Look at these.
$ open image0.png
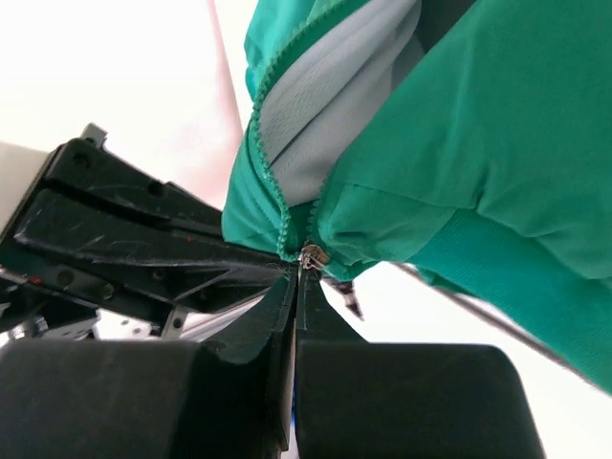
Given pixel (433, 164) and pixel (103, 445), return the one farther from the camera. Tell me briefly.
Probably pixel (433, 164).
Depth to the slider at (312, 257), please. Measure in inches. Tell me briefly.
6.0 inches from the camera.
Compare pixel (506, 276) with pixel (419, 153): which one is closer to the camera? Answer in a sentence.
The closer one is pixel (419, 153).
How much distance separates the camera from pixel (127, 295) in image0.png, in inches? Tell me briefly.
Approximately 7.5 inches.
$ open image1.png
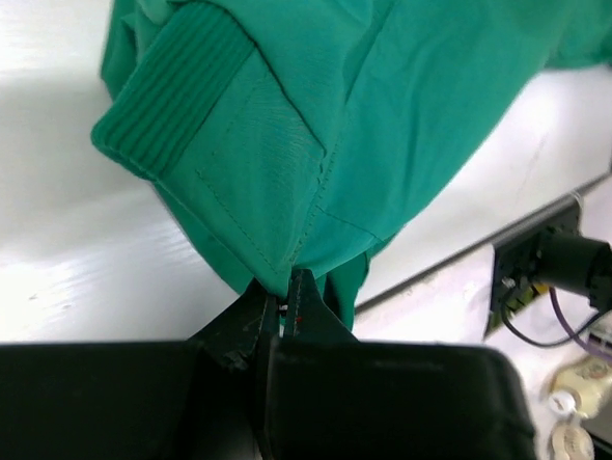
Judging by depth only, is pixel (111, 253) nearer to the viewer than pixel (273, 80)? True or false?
false
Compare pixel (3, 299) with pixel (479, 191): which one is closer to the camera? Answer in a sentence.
Pixel (3, 299) is closer.
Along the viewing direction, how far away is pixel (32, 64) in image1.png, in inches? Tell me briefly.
Roughly 5.9 inches.
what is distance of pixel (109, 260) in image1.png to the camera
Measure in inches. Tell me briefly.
Close to 7.3 inches.
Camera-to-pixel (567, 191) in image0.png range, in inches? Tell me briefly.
About 5.4 inches from the camera.
